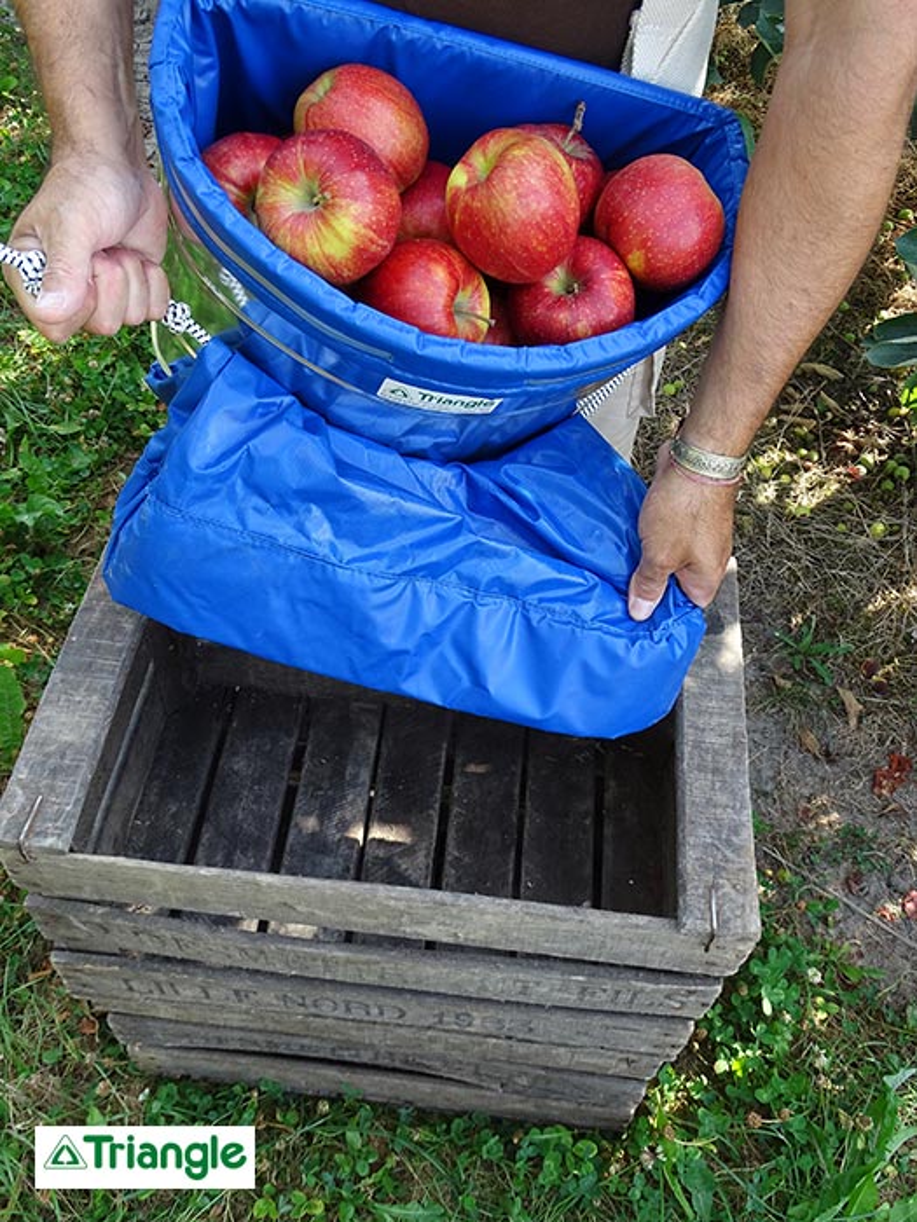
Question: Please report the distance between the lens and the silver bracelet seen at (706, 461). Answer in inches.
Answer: 47.0 inches

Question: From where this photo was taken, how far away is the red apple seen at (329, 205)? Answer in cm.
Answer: 108.2 centimeters

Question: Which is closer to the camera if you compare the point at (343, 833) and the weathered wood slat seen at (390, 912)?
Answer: the weathered wood slat seen at (390, 912)

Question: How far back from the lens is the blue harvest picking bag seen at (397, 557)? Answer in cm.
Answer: 114.4 centimeters

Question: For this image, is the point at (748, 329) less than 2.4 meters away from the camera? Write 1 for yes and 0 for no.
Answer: 1

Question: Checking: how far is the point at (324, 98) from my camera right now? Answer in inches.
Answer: 45.5 inches

